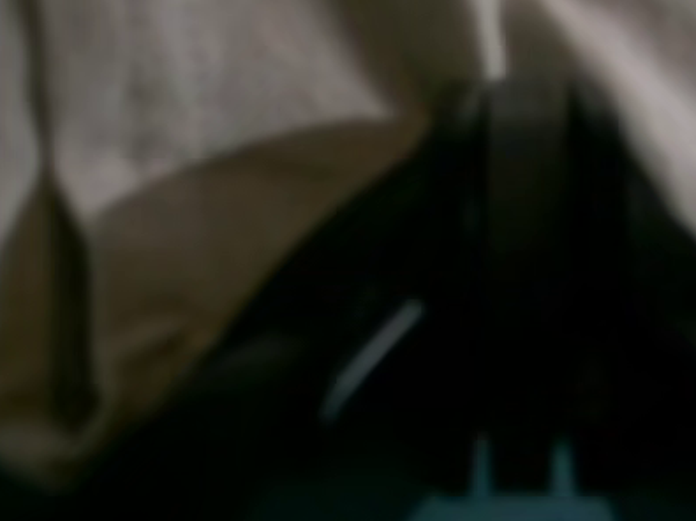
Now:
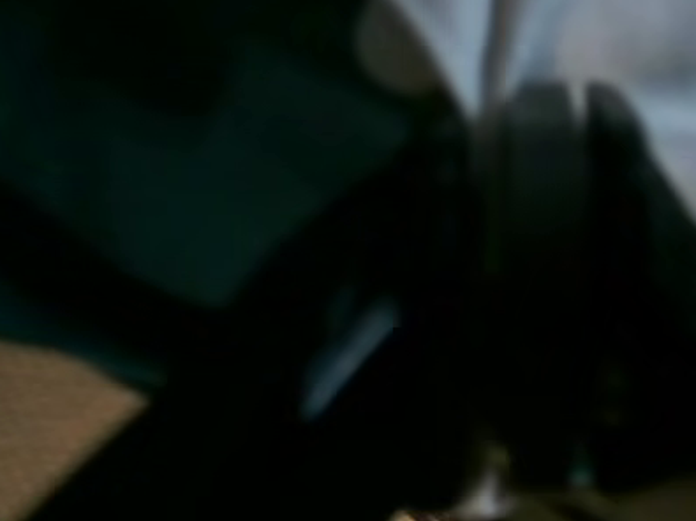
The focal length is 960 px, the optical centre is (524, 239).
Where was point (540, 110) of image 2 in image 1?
on the gripper
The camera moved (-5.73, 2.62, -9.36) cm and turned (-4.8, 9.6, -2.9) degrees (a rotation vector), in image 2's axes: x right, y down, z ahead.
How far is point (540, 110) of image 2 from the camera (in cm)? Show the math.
Match in image 1: it moves with the camera, so can't triangulate
Depth ~ 11.1 cm
